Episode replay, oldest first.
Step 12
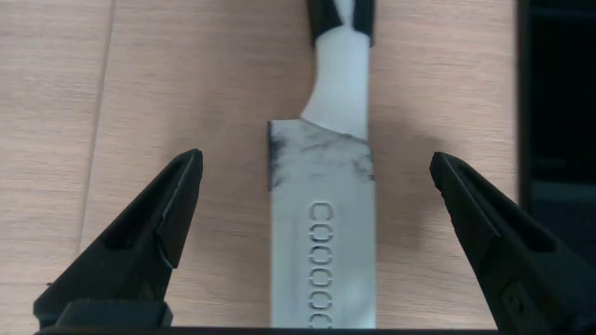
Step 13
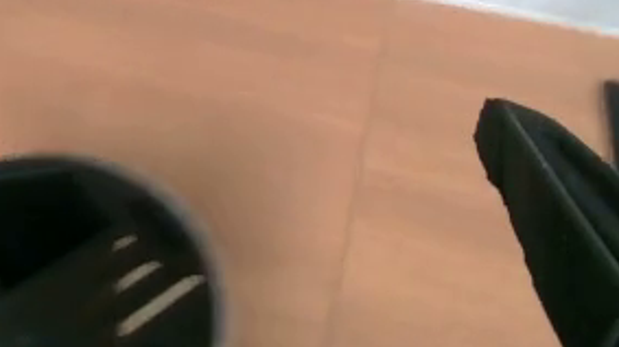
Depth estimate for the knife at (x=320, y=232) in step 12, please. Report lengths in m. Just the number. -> 0.126
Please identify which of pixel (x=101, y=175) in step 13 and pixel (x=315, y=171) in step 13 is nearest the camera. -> pixel (x=101, y=175) in step 13
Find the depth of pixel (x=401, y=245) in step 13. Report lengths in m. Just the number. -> 0.549
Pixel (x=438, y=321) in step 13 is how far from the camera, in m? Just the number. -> 0.520
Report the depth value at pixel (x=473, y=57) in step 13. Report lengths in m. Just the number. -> 0.635
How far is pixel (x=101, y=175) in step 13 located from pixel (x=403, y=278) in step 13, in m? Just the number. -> 0.302
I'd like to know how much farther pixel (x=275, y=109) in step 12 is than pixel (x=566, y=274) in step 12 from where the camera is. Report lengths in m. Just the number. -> 0.093
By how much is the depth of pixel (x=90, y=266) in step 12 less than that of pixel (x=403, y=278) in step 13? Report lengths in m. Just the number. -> 0.468
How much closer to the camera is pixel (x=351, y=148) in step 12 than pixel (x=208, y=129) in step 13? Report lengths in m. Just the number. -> 0.456
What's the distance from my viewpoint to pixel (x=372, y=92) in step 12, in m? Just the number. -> 0.159
